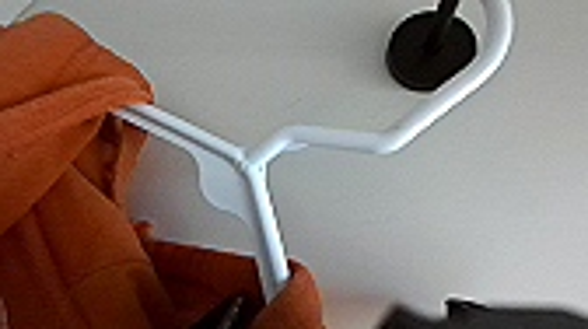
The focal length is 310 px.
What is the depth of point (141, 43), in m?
0.212
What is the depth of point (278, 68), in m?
0.191
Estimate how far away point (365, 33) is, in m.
0.184
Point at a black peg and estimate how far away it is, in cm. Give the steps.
Location: (432, 47)
Opposite edges: (389, 69), (470, 28)
Size in the image = sqrt((470 - 389)**2 + (69 - 28)**2) = 91 px
True size ~ 4.7 cm
Distance from the camera = focal length * true size / size in the image = 310 * 4.7 / 91 = 16.0 cm
